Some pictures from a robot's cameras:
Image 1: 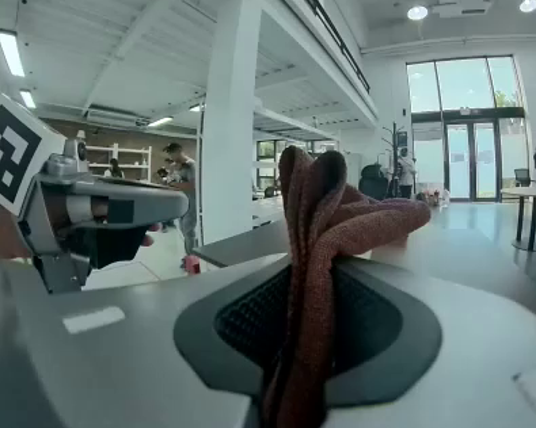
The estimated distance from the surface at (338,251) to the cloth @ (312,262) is 1.3 centimeters.
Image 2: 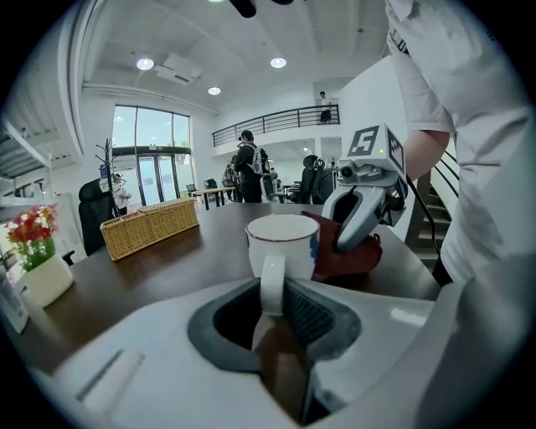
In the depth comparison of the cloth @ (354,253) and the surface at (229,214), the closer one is the cloth @ (354,253).
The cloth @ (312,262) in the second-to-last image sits 9.8 centimeters from the camera.
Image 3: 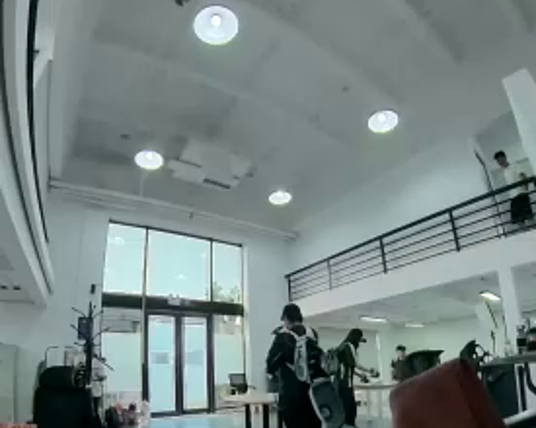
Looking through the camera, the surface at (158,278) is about 649.7 centimeters away.
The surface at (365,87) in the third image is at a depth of 507.5 centimeters.
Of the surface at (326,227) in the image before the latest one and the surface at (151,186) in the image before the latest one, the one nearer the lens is the surface at (326,227) in the image before the latest one.
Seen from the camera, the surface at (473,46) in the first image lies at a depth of 262.2 centimeters.
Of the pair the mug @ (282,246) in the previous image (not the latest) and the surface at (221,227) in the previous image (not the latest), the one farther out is the surface at (221,227) in the previous image (not the latest).
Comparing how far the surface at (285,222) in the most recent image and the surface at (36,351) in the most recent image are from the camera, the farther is the surface at (285,222) in the most recent image.
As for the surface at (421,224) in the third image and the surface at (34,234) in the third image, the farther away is the surface at (421,224) in the third image.
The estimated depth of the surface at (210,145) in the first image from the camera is 127.8 centimeters.
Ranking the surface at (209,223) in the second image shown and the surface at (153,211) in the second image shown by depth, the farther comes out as the surface at (209,223) in the second image shown.
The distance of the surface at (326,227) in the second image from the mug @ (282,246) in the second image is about 6.8 centimeters.
